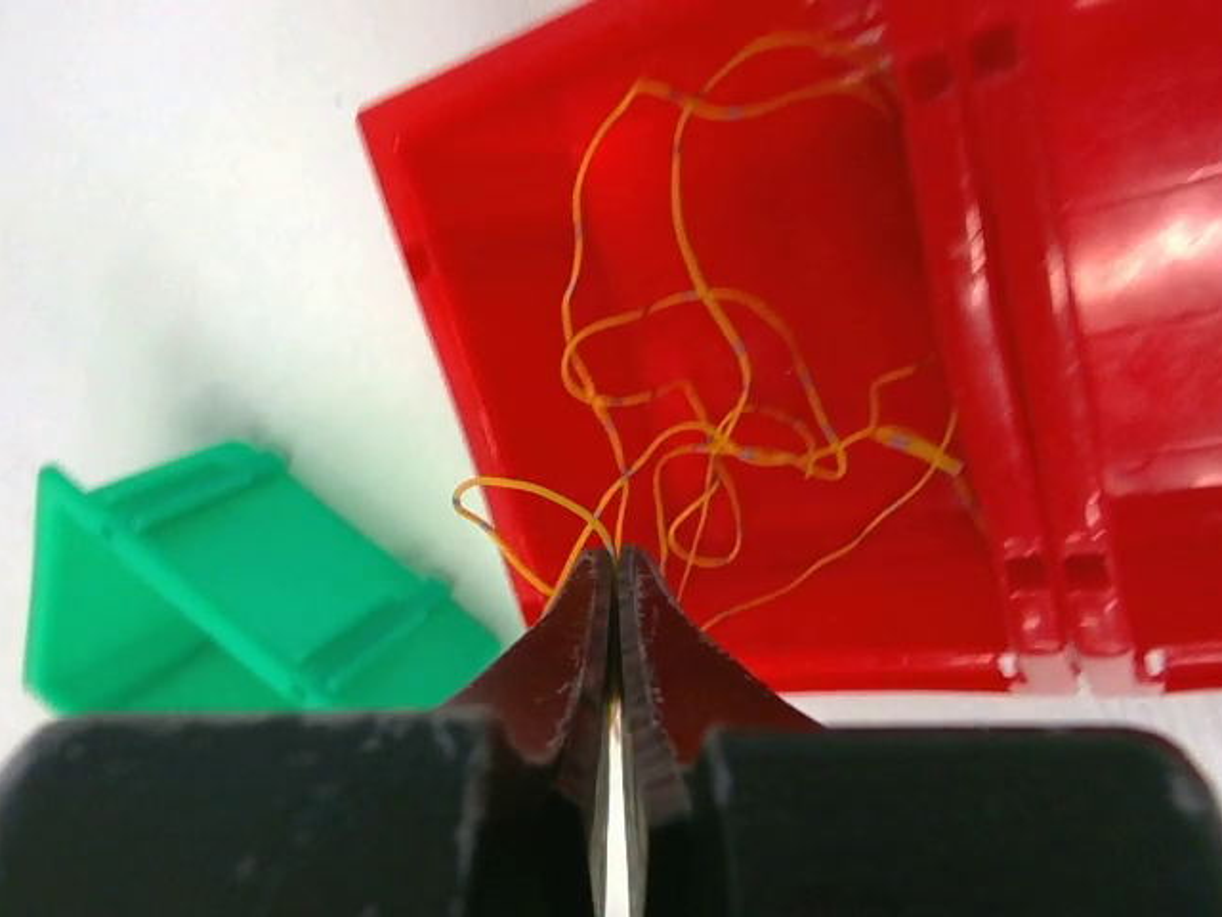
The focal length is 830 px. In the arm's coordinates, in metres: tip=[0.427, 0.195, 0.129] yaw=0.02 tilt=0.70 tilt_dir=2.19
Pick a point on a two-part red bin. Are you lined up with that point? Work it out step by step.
Two-part red bin: at (1119, 228)
Where the gripper would land if it went straight down: (777, 423)
Gap right in the image ≈ 0.078 m
Gap up in the image ≈ 0.056 m
Image right, in the arm's axes = (cos(yaw), sin(yaw)) = (cos(0.02), sin(0.02)) = (1.000, 0.020)
Image up, in the arm's axes = (-sin(yaw), cos(yaw)) = (-0.020, 1.000)
Move = gap right × image right + gap up × image up = 0.078 × (1.000, 0.020) + 0.056 × (-0.020, 1.000) = (0.077, 0.058) m
Goal = tip + move = (0.427, 0.195) + (0.077, 0.058) = (0.504, 0.253) m
Length of the move = √(0.077² + 0.058²) = 0.096 m
Lined up (within 0.02 m)? 0.096 ≥ 0.02, so no
